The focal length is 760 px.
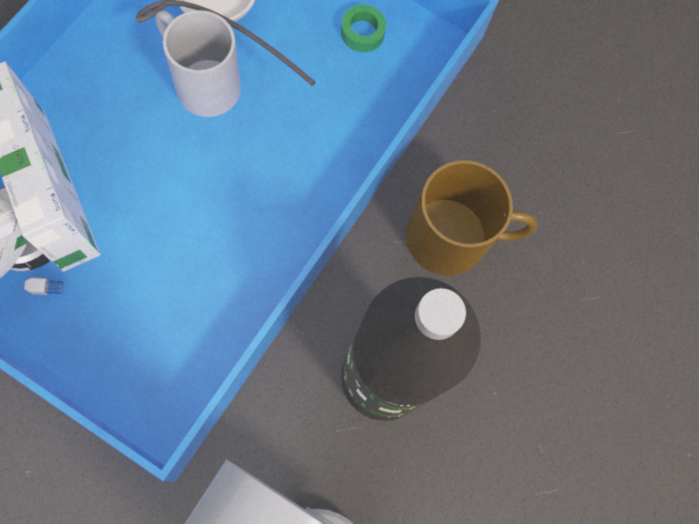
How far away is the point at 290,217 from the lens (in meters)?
0.820

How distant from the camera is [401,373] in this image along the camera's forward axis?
0.535m

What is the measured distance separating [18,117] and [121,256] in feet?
0.566

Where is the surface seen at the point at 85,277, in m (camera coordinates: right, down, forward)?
(-0.272, 0.016, 0.785)

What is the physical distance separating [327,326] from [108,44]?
404 mm

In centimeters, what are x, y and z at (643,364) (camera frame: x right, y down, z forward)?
(31.1, 10.8, 80.8)

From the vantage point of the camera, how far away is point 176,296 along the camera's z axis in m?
0.787

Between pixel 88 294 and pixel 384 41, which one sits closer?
pixel 88 294

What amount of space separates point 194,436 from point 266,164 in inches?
12.12

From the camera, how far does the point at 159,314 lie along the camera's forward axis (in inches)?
30.72

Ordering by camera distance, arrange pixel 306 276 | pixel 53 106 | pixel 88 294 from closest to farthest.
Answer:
1. pixel 306 276
2. pixel 88 294
3. pixel 53 106

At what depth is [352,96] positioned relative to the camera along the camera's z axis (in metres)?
0.866

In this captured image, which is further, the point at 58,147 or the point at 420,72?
the point at 420,72

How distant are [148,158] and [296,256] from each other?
194mm

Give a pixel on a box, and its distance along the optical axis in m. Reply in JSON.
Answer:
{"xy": [39, 179], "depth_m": 0.672}

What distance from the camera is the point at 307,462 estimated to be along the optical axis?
754 mm

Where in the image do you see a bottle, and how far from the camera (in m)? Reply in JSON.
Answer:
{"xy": [410, 348], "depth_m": 0.517}

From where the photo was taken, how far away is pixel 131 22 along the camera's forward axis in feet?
2.858

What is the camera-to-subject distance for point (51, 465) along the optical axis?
73.5cm
